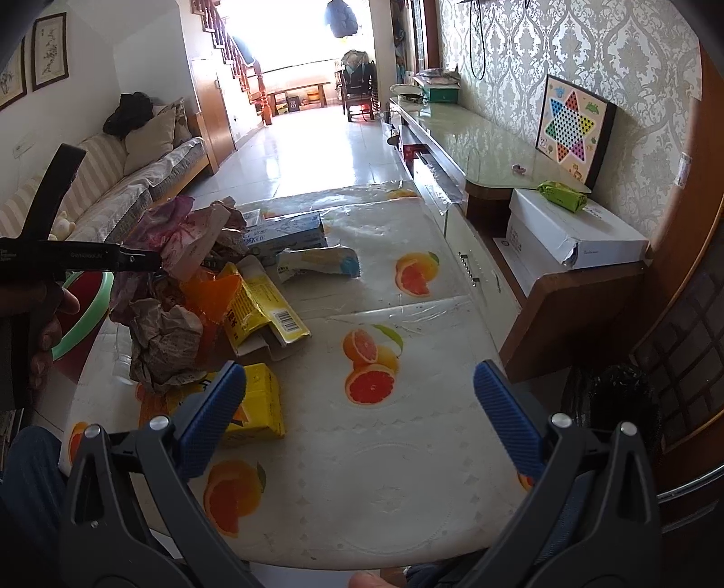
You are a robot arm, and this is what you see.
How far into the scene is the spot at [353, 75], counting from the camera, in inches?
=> 94.3 in
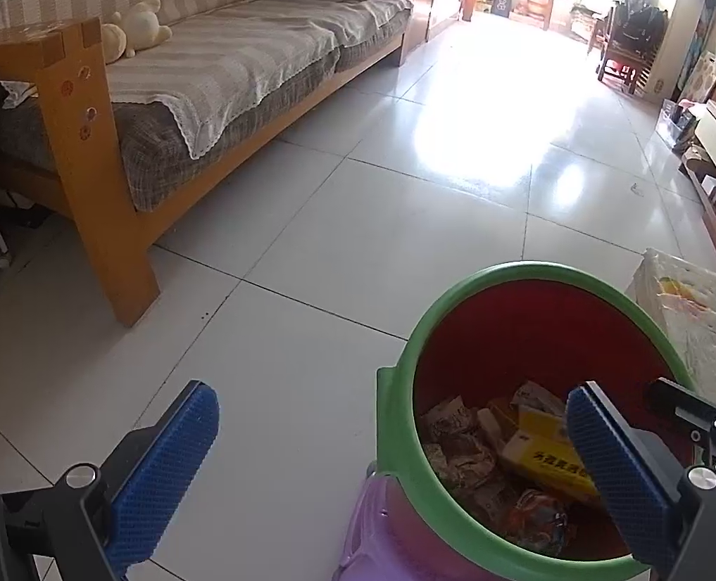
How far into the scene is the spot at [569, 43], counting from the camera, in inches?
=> 129.6 in
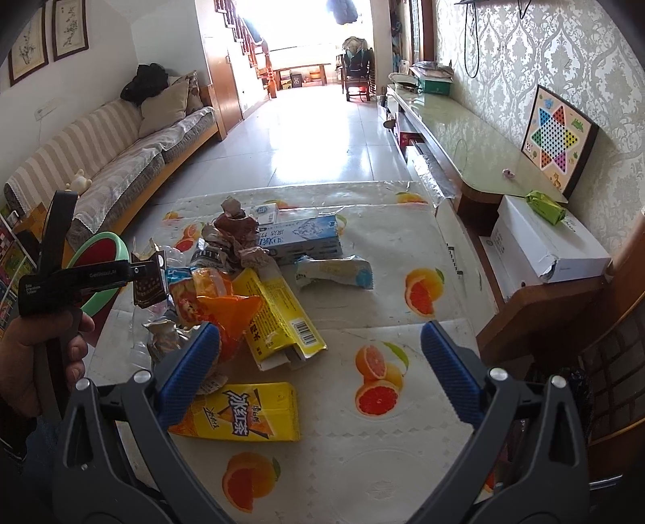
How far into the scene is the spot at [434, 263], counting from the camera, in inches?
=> 12.1 in
